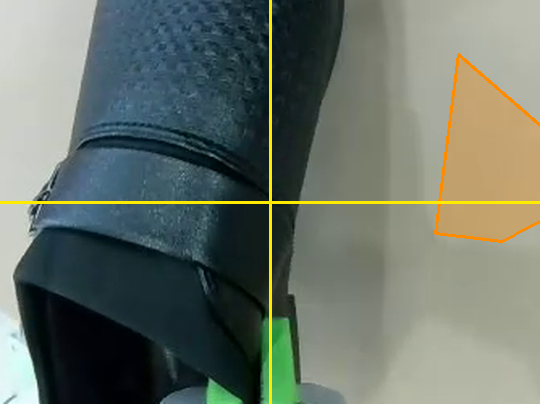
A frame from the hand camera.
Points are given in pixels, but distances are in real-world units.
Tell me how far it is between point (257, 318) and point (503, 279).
Approximately 110 millimeters.
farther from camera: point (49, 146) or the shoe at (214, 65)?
Point (49, 146).
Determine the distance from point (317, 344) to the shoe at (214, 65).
Approximately 155 millimeters.
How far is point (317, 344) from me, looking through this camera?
Approximately 249 millimeters.
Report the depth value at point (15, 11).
Approximately 305 millimeters.
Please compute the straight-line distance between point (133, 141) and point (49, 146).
Approximately 213 millimeters.
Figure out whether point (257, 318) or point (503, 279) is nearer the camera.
Point (257, 318).
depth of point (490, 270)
Approximately 198 millimeters.
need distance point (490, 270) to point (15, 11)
Approximately 282 millimeters.
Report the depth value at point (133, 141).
Approximately 126 millimeters.
